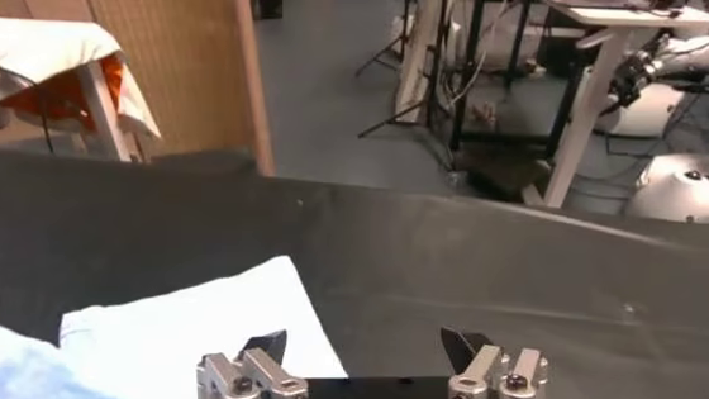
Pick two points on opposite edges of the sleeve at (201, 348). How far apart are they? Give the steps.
Physical span ≈ 14.9 cm
Edge pixels: (88, 378), (317, 318)
Span in pixels = √((317 - 88)² + (378 - 318)²) = 237 px
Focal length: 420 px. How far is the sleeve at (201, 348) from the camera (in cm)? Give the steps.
Distance from the camera = focal length · physical span / span in pixels = 420 · 14.9 / 237 = 26.4 cm
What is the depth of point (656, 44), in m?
1.431
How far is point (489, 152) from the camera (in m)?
2.162
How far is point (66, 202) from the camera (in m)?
0.402
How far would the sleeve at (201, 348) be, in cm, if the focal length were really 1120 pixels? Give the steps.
Distance from the camera = focal length · physical span / span in pixels = 1120 · 14.9 / 237 = 70.4 cm
